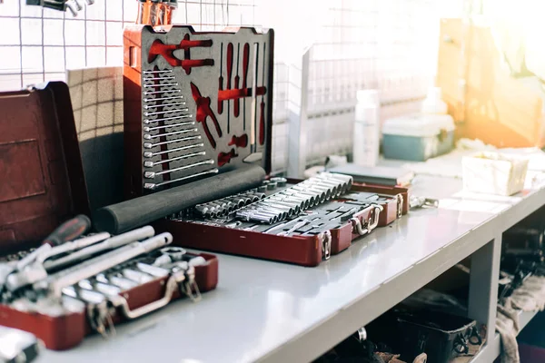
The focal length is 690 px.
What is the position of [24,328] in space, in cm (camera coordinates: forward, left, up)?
(94, 34, -20)

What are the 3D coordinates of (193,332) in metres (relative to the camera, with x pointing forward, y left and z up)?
(1.00, 0.11, -0.22)

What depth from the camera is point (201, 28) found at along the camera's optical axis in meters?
1.83

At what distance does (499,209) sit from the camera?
1.92 m

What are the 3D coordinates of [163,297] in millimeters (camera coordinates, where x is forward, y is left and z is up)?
(1077, 169, -180)

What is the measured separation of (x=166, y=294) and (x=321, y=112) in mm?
1554

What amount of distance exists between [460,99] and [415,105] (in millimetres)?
363

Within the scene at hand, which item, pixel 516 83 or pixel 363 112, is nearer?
pixel 363 112

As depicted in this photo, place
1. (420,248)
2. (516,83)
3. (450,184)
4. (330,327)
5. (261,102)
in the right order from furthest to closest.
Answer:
(516,83), (450,184), (261,102), (420,248), (330,327)

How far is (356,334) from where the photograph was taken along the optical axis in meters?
1.54

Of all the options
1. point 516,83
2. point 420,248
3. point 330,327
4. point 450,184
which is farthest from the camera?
point 516,83

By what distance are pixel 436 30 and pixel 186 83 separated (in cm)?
202

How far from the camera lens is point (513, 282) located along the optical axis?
7.72ft

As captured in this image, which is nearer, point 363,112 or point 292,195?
point 292,195

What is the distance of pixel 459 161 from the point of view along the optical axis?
106 inches

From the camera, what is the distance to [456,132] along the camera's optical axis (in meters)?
3.00

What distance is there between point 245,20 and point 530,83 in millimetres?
1433

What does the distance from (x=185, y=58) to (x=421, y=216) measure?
726 mm

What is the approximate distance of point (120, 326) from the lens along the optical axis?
101 centimetres

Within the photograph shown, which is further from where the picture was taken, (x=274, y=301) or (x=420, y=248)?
(x=420, y=248)

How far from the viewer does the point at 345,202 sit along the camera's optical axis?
166 cm

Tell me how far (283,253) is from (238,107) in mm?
565

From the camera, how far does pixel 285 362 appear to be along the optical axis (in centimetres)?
98
